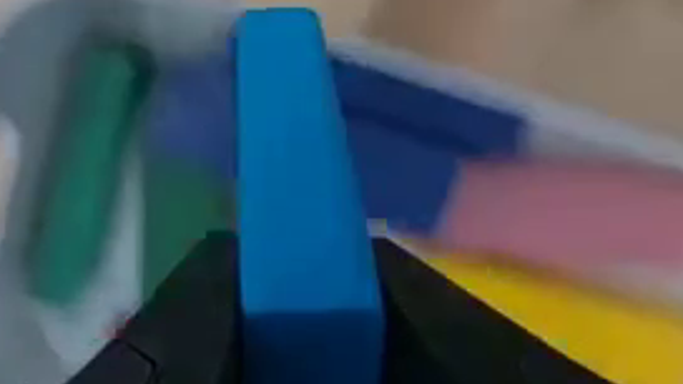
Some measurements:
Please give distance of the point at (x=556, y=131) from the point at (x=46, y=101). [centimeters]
About 13.5 cm.
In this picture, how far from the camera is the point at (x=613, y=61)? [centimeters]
About 23.1 cm.
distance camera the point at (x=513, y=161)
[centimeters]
About 22.1 cm.
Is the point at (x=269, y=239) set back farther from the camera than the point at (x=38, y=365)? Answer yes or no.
No.
